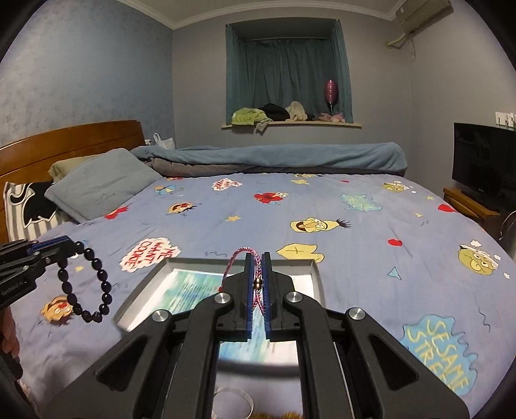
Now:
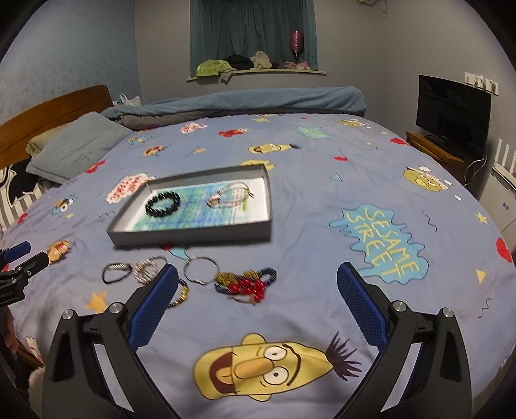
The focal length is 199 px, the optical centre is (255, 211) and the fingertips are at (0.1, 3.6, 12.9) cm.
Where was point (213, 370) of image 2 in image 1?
out of view
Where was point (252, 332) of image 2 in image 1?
out of view
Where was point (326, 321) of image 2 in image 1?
out of view
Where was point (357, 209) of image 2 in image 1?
[419, 322]
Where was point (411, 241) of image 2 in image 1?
[466, 352]
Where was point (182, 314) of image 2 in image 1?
out of view
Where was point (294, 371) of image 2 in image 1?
out of view
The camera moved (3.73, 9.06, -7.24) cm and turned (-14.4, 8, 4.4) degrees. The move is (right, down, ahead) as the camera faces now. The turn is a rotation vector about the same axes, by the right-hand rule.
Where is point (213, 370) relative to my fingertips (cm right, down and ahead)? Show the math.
Same point in image 1: out of view, so can't triangulate
Depth ≈ 14.0 cm
Right of the camera ≈ -4.0 cm
Down from the camera ≈ 15.2 cm
From the fingertips = (right, down, depth) − fingertips = (-4.0, 15.2, 14.0) − (0.1, 3.6, 12.9) = (-4.1, 11.6, 1.1) cm
Would closing now pinch that exact spot? no
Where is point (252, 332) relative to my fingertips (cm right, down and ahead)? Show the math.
Same point in image 1: out of view, so can't triangulate
Depth ≈ 17.4 cm
Right of the camera ≈ -0.3 cm
Down from the camera ≈ 12.3 cm
From the fingertips = (right, down, depth) − fingertips = (-0.3, 12.3, 17.4) − (0.1, 3.6, 12.9) = (-0.4, 8.7, 4.5) cm
Would closing now pinch that exact spot? no
